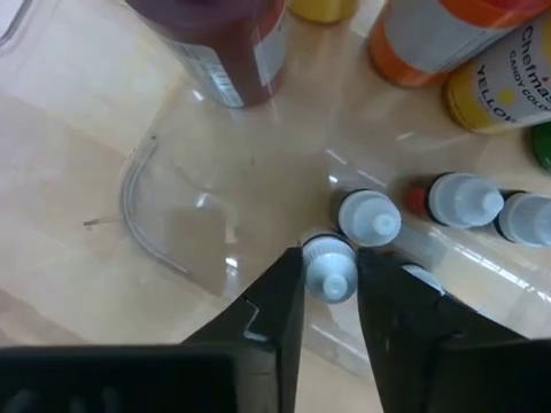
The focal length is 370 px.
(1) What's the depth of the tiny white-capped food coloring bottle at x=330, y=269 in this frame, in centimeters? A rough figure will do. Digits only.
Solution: 10
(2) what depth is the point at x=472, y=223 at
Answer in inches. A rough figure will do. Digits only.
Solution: 4
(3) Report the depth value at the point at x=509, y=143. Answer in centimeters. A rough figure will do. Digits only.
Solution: 15
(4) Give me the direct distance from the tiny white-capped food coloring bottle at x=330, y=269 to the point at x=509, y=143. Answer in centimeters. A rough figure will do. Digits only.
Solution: 10
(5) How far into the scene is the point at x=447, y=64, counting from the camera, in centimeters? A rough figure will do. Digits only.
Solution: 12
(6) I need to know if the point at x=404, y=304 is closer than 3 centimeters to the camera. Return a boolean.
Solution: False
